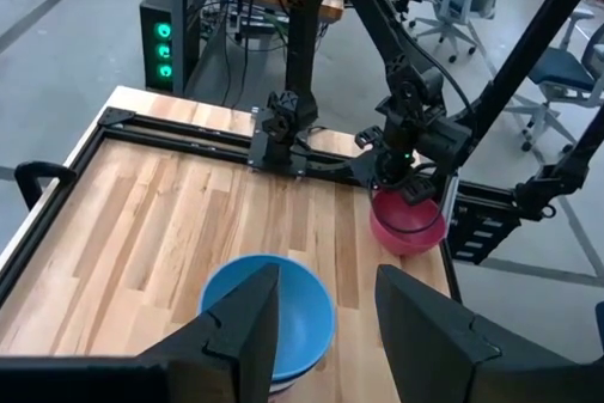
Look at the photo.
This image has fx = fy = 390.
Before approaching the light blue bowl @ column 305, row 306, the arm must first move 0.4 cm to the left and 20.6 cm down.
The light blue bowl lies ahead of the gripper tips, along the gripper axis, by 30.4 cm.
